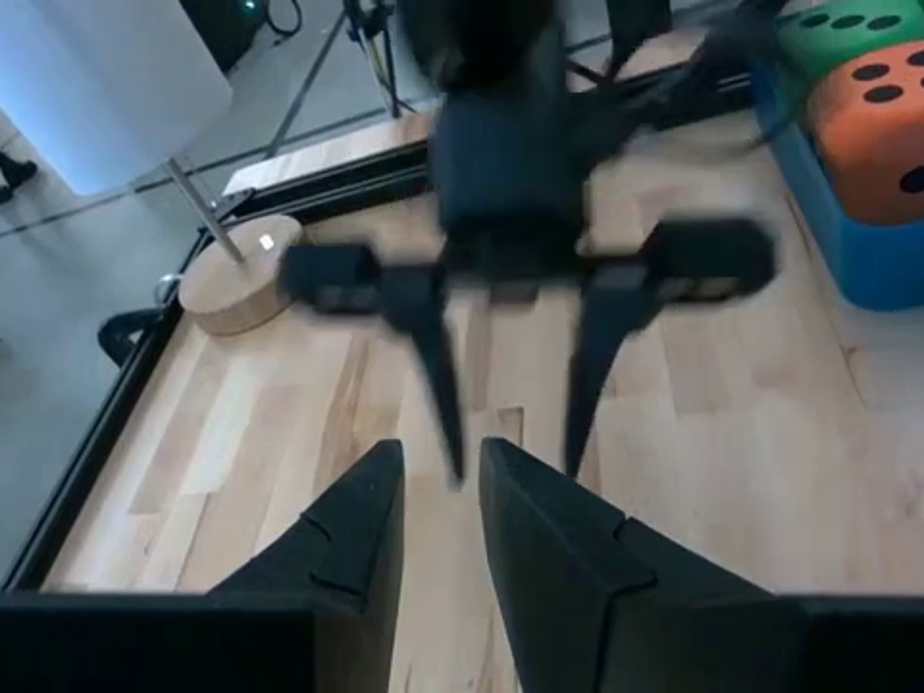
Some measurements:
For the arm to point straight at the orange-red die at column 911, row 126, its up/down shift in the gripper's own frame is 6 cm up.
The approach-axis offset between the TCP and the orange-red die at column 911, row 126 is 25 cm.
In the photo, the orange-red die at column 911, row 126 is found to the right of the gripper.
